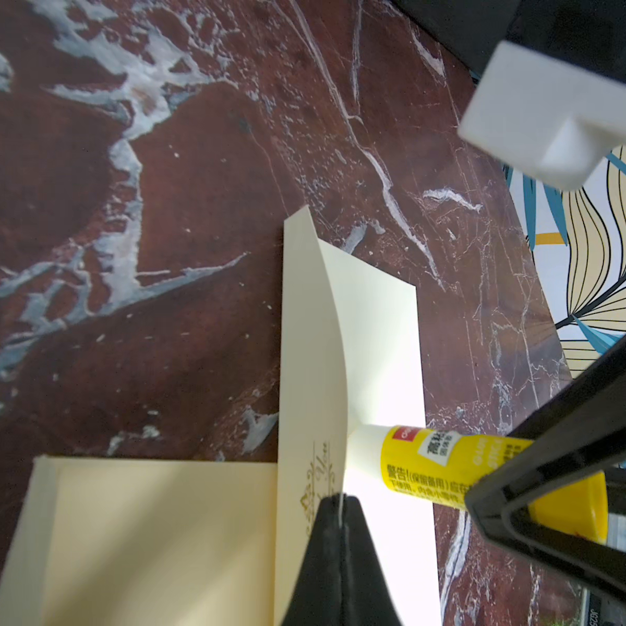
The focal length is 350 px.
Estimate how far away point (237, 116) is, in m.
0.164
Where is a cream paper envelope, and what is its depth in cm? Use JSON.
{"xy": [142, 542], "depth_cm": 10.2}
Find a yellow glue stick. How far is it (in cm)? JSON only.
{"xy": [434, 464], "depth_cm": 12.7}
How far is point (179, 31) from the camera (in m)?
0.151
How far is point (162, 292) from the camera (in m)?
0.122
